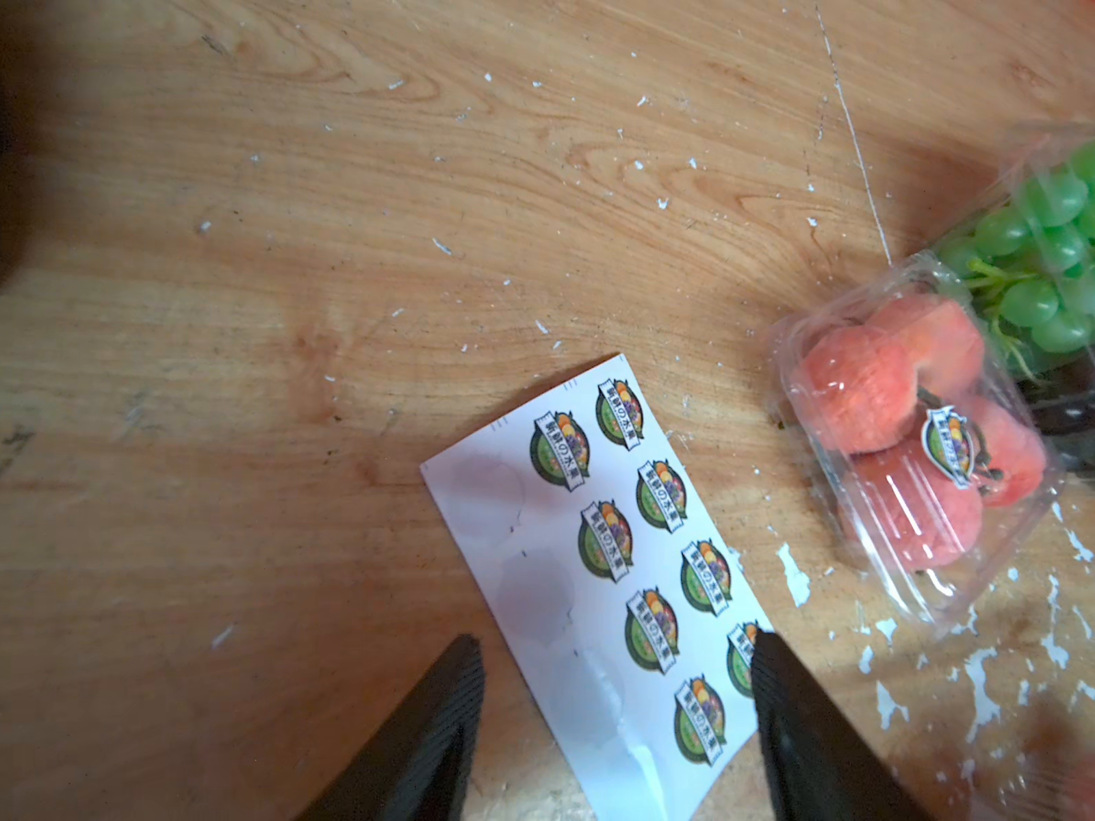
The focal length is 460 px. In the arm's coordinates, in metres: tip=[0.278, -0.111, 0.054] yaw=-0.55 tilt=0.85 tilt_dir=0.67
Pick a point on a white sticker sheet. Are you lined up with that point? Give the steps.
White sticker sheet: at (588, 570)
Going straight down, the gripper lands at: (560, 630)
Gap right in the image ≈ 0.009 m
Gap up in the image ≈ 0.015 m
Image right, in the arm's axes = (cos(yaw), sin(yaw)) = (cos(-0.55), sin(-0.55)) = (0.853, -0.523)
Image up, in the arm's axes = (-sin(yaw), cos(yaw)) = (0.523, 0.853)
Move = gap right × image right + gap up × image up = 0.009 × (0.853, -0.523) + 0.015 × (0.523, 0.853) = (0.016, 0.008) m
Target = tip + move = (0.278, -0.111) + (0.016, 0.008) = (0.294, -0.103) m
Distance to move = √(0.016² + 0.008²) = 0.018 m
Lined up (within 0.02 m)? 0.018 < 0.02, so yes
